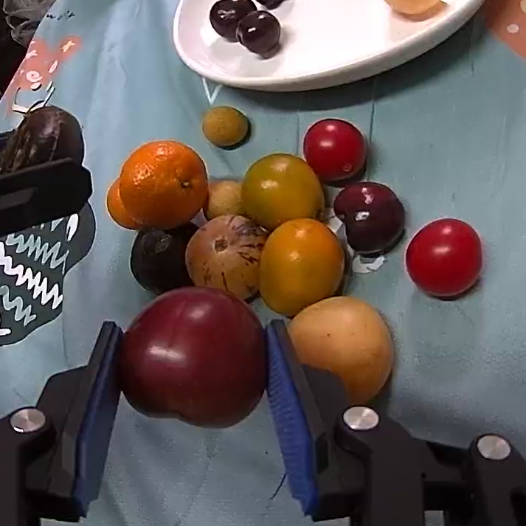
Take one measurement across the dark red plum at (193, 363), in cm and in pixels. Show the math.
True size ≈ 3.4 cm
Edge pixels: (181, 420), (211, 289)
Size in the image = √((211 - 181)² + (420 - 289)²) = 134 px
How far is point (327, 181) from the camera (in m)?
0.220
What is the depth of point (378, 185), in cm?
18.9
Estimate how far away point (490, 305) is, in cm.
15.2
